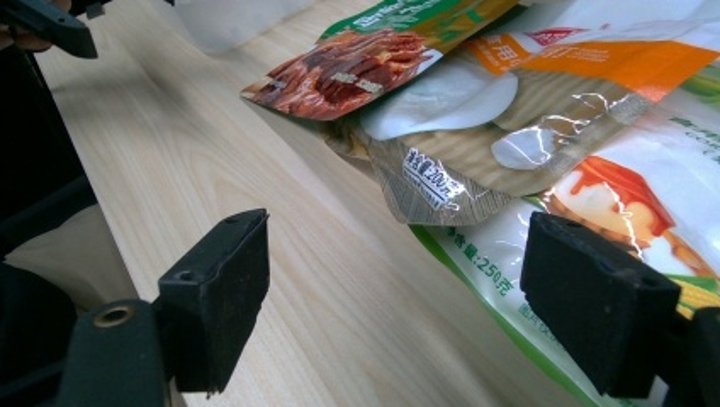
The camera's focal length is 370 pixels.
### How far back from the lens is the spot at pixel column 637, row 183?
About 12.9 cm.

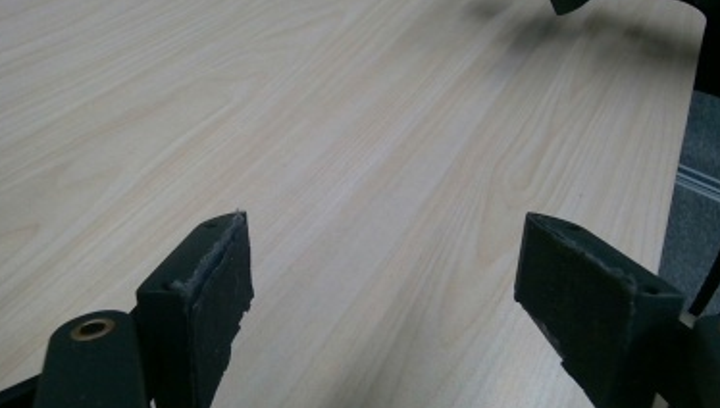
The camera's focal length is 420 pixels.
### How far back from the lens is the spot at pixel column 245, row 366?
About 14.8 cm.

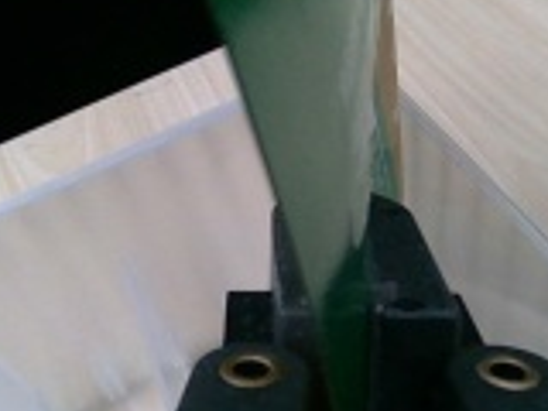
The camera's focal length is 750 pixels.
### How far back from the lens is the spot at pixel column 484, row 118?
About 32.7 cm.

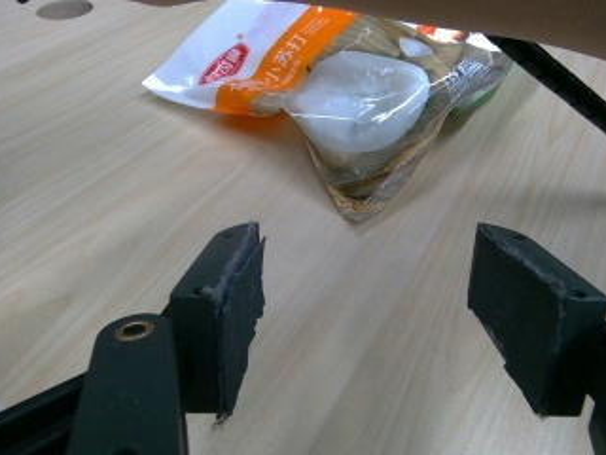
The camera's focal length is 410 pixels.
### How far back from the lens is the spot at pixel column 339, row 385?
About 16.9 cm.

